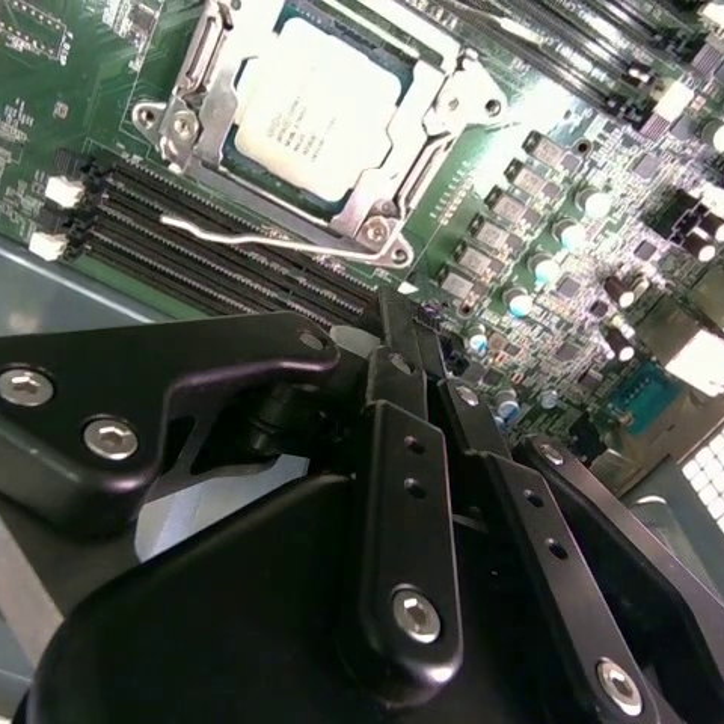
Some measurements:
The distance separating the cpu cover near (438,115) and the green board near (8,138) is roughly 5.5 inches.
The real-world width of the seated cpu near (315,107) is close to 1.8 inches.
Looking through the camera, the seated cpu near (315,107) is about 7.1 inches away.
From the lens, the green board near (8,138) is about 7.7 inches away.
